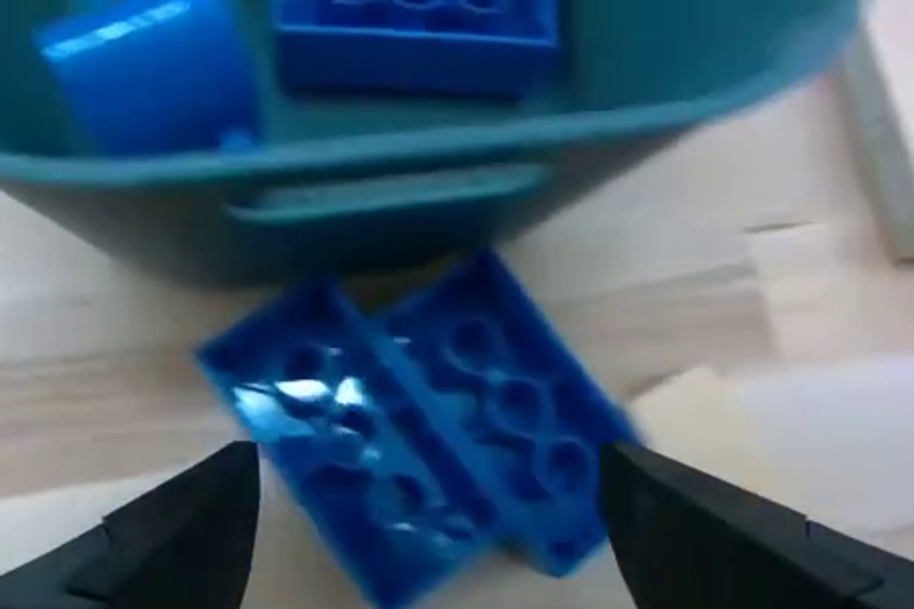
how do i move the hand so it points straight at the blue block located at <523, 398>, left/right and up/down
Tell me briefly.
0.9 inches right and 0.0 inches up in the gripper's frame.
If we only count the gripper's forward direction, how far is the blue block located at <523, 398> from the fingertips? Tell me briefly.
1.2 inches ahead.
